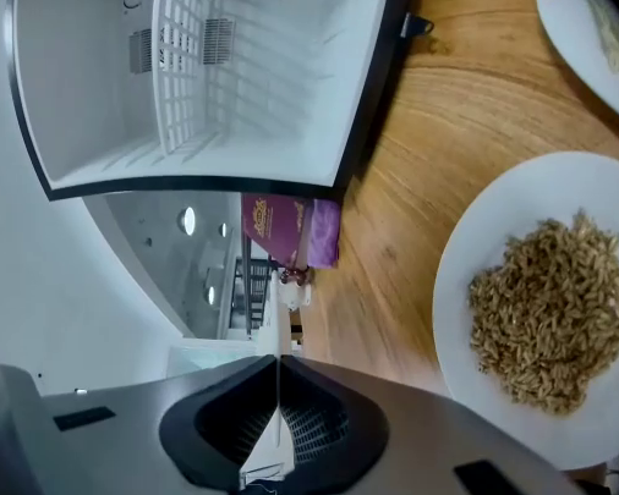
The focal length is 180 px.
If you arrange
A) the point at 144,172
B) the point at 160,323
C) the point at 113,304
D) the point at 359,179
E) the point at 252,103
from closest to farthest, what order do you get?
the point at 144,172 → the point at 359,179 → the point at 252,103 → the point at 113,304 → the point at 160,323

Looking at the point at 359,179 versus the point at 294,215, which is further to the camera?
the point at 294,215

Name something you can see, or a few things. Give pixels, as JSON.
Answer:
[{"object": "grain plate", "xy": [458, 328]}]

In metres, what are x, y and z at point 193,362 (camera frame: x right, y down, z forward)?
(-2.319, 2.350, 2.874)

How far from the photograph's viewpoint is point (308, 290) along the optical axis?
0.43 metres

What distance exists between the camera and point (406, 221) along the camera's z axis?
0.17 m

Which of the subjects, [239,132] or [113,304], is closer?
[239,132]

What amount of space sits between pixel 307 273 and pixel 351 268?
0.625 ft

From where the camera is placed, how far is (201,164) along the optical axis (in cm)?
18.7

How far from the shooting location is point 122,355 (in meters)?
1.78

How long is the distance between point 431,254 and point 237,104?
0.39 metres

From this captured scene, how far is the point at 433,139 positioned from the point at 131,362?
12.811ft

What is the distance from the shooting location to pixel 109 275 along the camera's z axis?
1.28m

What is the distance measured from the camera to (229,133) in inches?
11.92

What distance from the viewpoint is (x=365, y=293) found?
0.23 meters

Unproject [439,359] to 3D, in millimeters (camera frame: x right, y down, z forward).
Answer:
(96, 76, 107)

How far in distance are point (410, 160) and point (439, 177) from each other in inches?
1.66

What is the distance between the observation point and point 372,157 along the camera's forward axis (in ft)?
0.75
